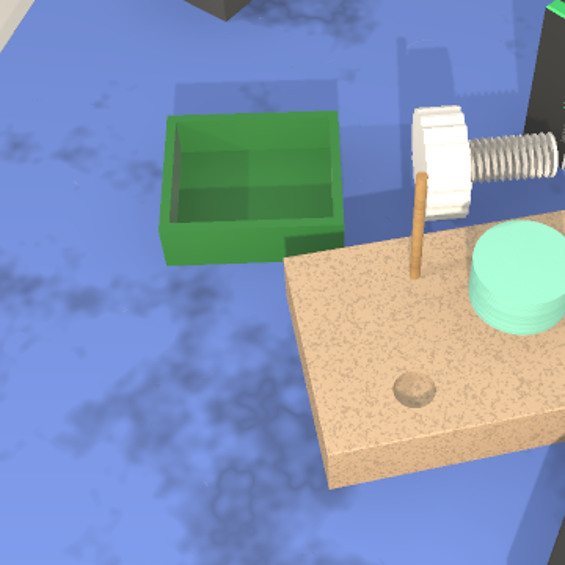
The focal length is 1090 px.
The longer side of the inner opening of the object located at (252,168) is 67 mm.
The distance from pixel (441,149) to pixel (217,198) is 104 mm.
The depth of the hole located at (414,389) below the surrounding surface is 4 mm.
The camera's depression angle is 54°.
